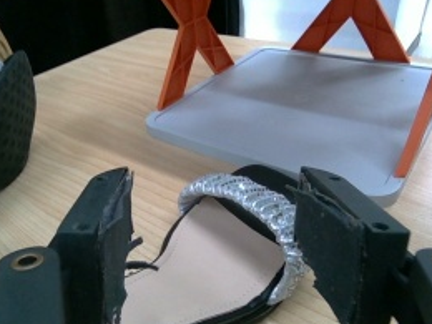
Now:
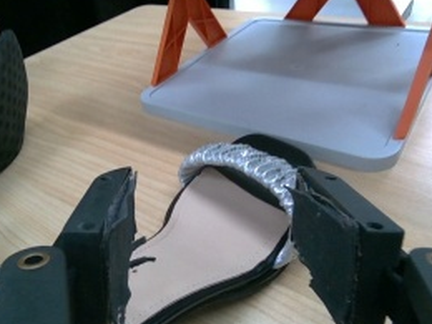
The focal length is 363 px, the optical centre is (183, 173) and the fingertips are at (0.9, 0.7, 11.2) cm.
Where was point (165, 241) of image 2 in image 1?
[161, 270]
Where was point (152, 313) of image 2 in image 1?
out of view
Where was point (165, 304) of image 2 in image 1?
out of view
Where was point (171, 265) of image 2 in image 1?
[166, 296]
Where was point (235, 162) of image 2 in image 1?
[233, 194]
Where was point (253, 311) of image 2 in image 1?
out of view
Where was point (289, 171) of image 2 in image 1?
[287, 208]
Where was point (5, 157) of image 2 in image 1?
[9, 174]
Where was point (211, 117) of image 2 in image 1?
[215, 144]
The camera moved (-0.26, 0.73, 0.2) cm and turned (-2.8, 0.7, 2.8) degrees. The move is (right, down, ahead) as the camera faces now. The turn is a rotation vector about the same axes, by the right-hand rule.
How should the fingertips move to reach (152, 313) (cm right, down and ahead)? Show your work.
Match in image 1: out of view, so can't triangulate
Estimated depth ≈ 16.1 cm
Right of the camera = (x - centre x) * depth / focal length = (152 - 183) * 16.1 / 363 = -1.4 cm
Down from the camera = (y - centre y) * depth / focal length = (313 - 173) * 16.1 / 363 = 6.2 cm
From the fingertips = (right, down, depth) - fingertips = (-1.4, 6.2, 16.1) - (0.9, 0.7, 11.2) = (-2.3, 5.5, 4.9) cm
Would closing now pinch that exact spot? no
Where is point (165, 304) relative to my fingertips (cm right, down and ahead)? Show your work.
Match in image 1: out of view, so can't triangulate
Estimated depth ≈ 16.8 cm
Right of the camera = (x - centre x) * depth / focal length = (165 - 183) * 16.8 / 363 = -0.8 cm
Down from the camera = (y - centre y) * depth / focal length = (304 - 173) * 16.8 / 363 = 6.1 cm
From the fingertips = (right, down, depth) - fingertips = (-0.8, 6.1, 16.8) - (0.9, 0.7, 11.2) = (-1.7, 5.4, 5.6) cm
Would closing now pinch that exact spot? no
